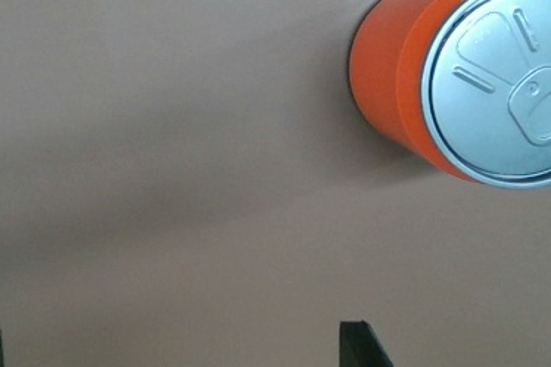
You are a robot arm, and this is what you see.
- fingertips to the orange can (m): 0.376
